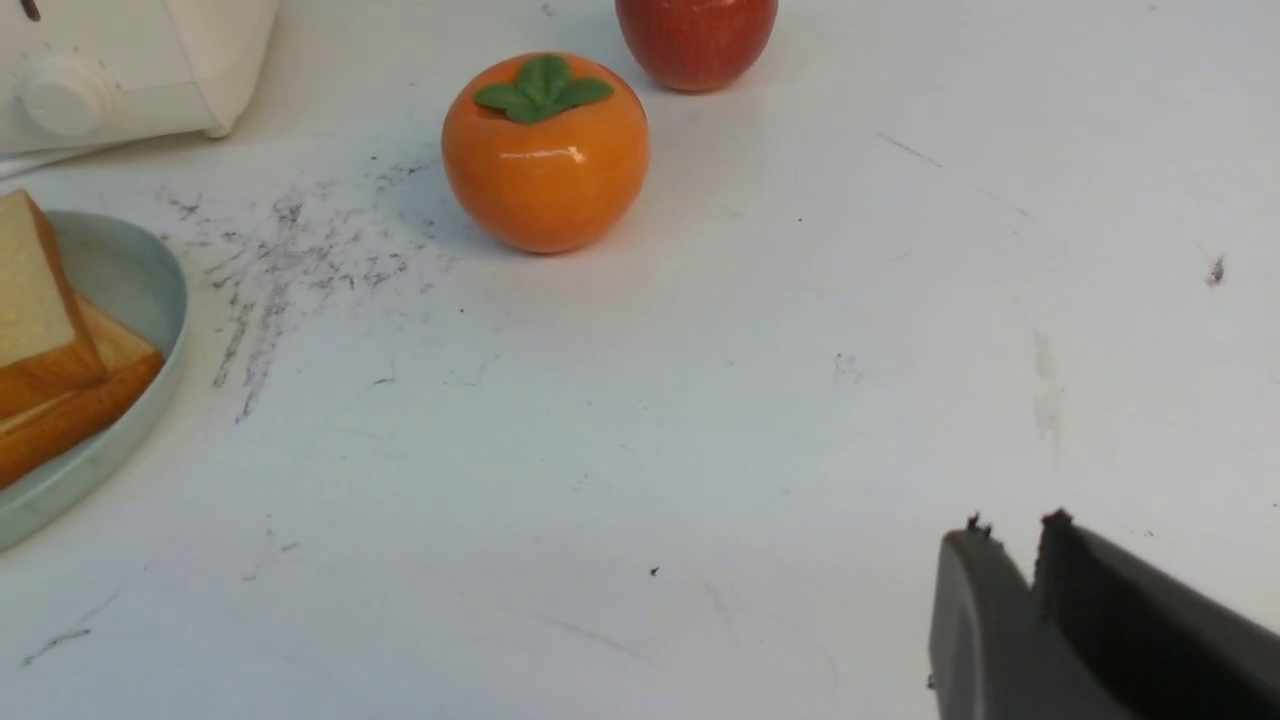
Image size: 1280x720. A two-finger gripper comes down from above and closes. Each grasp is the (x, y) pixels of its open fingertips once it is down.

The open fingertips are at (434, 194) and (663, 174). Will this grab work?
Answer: Yes

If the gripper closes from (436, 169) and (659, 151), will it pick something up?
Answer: Yes

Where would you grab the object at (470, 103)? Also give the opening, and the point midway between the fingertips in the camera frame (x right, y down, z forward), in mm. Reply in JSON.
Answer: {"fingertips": [[435, 176], [659, 151]], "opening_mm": 90, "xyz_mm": [-45, -86, 365]}

